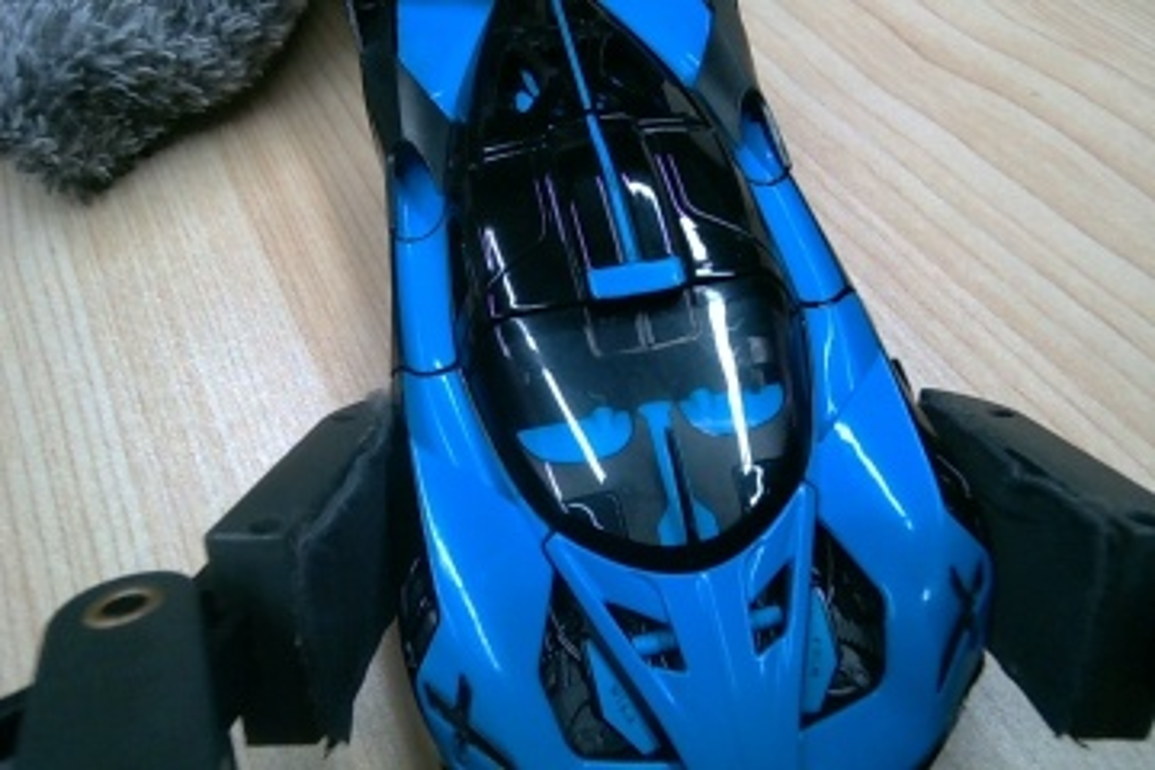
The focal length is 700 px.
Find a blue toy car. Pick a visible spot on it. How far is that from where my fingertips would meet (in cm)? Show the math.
Where the fingertips would meet: pixel (657, 425), depth ≈ 11.2 cm
Blue toy car: pixel (694, 591), depth ≈ 6.9 cm
Ahead = object depth - fingertip depth = 6.9 - 11.2 = -4.3 cm
Right of the fingertips ≈ 0.0 cm
Down from the fingertips ≈ 1.4 cm
Total distance = √(ahead² + right² + down²) = √((-4.3)² + 0.0² + 1.4²) = 4.5 cm
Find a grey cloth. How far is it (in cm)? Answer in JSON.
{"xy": [65, 81], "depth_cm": 12.1}
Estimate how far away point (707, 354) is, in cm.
7.8
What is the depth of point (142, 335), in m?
0.122
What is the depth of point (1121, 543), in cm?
6.1
